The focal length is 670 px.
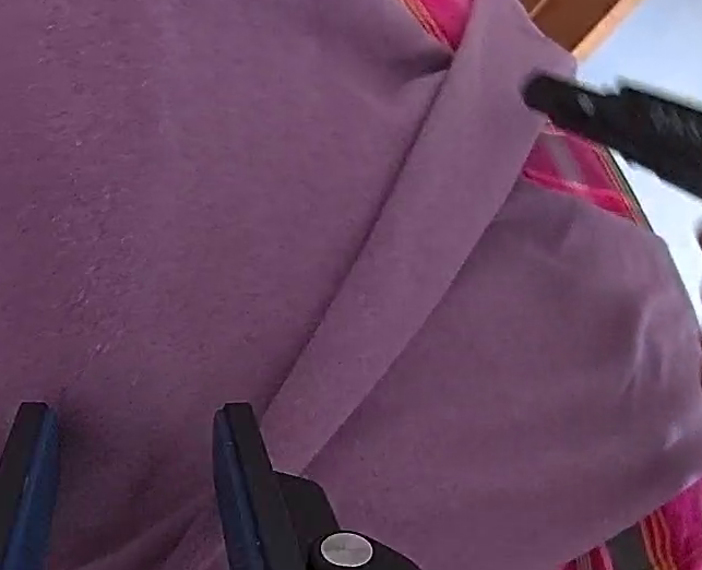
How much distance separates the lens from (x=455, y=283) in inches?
9.12

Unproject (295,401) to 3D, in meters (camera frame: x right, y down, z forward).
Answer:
(-0.012, 0.027, 0.154)

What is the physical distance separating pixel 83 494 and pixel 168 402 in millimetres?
26

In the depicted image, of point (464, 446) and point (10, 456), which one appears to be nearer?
point (10, 456)

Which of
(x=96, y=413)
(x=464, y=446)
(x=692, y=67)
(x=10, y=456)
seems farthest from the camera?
(x=692, y=67)

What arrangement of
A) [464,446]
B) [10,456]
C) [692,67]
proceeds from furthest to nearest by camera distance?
[692,67] → [464,446] → [10,456]

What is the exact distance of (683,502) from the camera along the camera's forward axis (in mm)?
292

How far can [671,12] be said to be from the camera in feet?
4.173

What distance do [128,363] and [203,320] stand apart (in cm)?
2.3

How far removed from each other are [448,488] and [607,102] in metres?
0.167

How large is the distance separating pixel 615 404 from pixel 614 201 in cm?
19.0

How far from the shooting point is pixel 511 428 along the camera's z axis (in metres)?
0.213

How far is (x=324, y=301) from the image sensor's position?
176mm

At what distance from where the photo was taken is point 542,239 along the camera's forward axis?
0.296 meters

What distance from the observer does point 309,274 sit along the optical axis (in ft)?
0.577

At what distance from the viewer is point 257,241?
166mm

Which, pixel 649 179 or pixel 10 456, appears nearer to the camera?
pixel 10 456

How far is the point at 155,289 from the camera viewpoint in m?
0.139

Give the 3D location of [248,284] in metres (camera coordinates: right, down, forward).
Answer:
(-0.024, 0.000, 0.160)

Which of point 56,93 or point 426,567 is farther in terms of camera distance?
point 426,567

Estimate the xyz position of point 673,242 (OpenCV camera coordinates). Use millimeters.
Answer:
(681, -74, 1286)

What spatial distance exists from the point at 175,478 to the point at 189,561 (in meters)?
0.018
